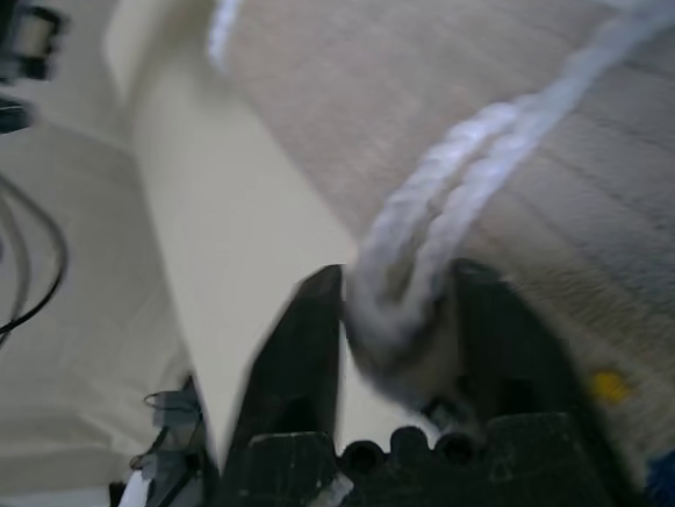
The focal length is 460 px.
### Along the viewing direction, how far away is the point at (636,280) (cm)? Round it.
11cm

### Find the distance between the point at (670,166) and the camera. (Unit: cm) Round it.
11cm

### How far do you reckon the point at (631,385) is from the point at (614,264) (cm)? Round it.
3cm

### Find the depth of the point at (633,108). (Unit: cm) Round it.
12cm

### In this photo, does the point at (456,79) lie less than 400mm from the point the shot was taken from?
yes

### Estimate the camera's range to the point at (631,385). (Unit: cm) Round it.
11cm

